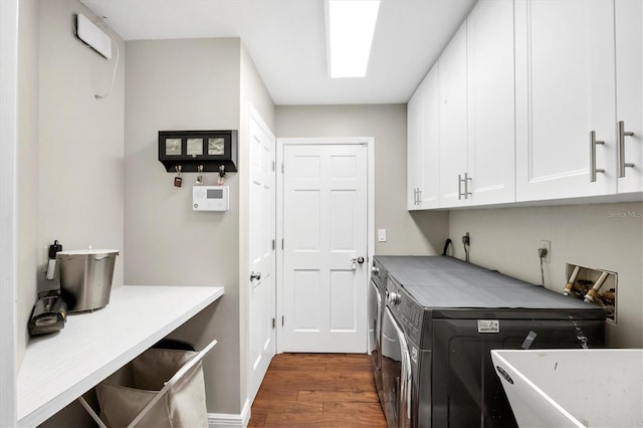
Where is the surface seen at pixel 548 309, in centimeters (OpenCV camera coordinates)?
(83, 35, 104)

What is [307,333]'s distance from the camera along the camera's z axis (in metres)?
2.74

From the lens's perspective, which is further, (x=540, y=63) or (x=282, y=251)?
(x=282, y=251)

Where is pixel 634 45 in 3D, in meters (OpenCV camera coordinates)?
(0.77, -0.41, 0.69)

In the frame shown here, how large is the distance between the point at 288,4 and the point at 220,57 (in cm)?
54

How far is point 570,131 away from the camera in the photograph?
0.88 m

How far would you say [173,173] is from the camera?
67.9 inches

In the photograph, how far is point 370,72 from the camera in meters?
2.11

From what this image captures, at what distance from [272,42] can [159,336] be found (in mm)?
1698

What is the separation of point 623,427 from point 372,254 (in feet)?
6.32

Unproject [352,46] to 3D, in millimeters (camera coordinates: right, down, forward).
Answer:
(192, -1046, 1769)

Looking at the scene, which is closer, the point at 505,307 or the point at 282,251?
the point at 505,307

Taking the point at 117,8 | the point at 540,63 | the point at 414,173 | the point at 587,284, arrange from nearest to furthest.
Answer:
1. the point at 540,63
2. the point at 587,284
3. the point at 117,8
4. the point at 414,173

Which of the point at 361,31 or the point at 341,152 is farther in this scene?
the point at 341,152

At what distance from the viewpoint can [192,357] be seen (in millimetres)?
1431

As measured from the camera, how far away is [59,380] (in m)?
0.77

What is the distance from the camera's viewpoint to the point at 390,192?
8.96ft

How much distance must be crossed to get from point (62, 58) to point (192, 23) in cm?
65

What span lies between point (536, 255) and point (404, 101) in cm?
178

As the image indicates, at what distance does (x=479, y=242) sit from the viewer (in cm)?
209

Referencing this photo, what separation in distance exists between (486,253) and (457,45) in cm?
135

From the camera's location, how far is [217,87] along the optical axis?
5.60 feet

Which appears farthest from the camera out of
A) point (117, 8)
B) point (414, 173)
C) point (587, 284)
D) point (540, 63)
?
point (414, 173)
